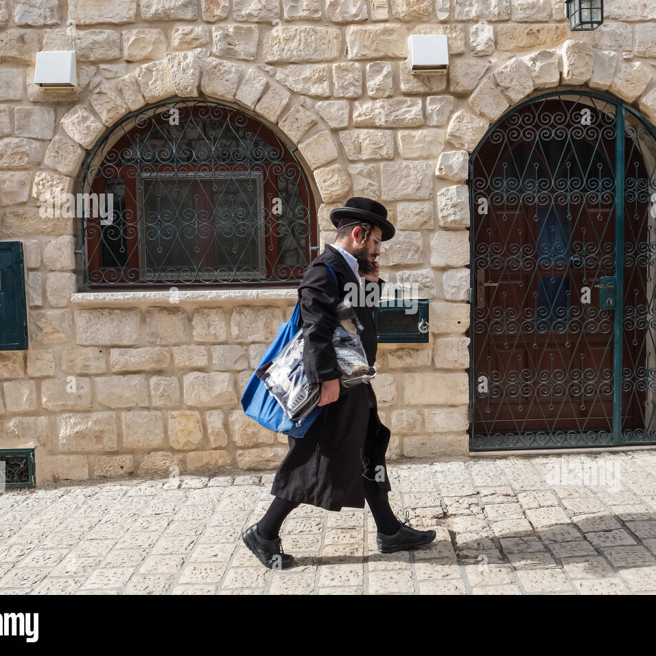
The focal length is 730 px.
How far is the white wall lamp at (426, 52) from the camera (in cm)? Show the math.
Edges: (408, 55), (448, 55)
Actual size ≈ 26.6 cm
Apparent size = 448 - 408 = 40 px
Depth = focal length · actual size / apparent size = 730 · 26.6 / 40 = 485.4 cm
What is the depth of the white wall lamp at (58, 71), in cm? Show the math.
Edges: (35, 68), (76, 68)
Actual size ≈ 27.0 cm
Apparent size = 76 - 35 = 41 px
Depth = focal length · actual size / apparent size = 730 · 27.0 / 41 = 480.7 cm
